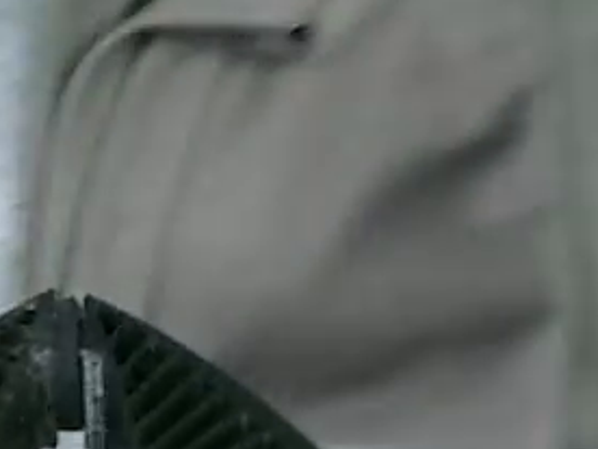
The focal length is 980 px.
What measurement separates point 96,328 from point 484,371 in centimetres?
11.3

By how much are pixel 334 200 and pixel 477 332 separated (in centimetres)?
4.4

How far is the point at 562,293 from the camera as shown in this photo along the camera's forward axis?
21.9 cm

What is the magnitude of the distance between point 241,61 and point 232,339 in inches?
2.33

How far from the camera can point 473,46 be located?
7.84 inches

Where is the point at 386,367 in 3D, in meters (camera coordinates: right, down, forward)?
(0.019, 0.031, 0.220)

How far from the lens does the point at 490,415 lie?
0.730 feet

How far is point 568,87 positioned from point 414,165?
0.109 ft

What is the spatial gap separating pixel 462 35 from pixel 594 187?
0.145ft

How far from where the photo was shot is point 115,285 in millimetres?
201

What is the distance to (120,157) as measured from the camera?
193 millimetres

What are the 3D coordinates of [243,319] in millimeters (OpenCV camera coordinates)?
(-12, 20, 209)

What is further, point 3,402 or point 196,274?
point 196,274

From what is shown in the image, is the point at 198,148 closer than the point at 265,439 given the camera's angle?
No

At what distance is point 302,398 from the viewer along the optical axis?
218 mm

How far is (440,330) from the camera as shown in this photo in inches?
8.61

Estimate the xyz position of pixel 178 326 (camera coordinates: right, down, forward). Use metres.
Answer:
(-0.025, 0.022, 0.207)

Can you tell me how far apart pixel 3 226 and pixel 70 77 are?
0.036 meters

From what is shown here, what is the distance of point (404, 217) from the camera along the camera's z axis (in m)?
0.210

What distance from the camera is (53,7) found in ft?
0.590
